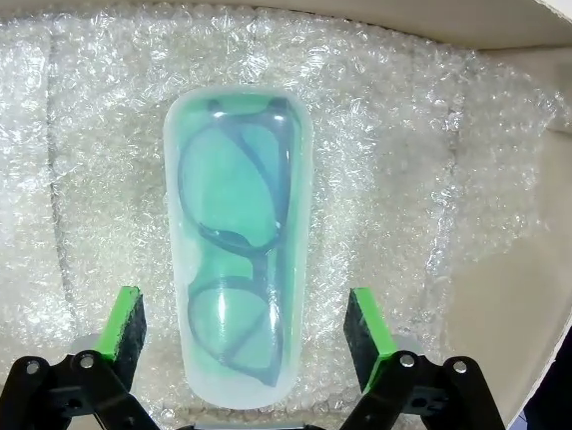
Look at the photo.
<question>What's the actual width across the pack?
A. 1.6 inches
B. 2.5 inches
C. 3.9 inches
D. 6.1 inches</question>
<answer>B</answer>
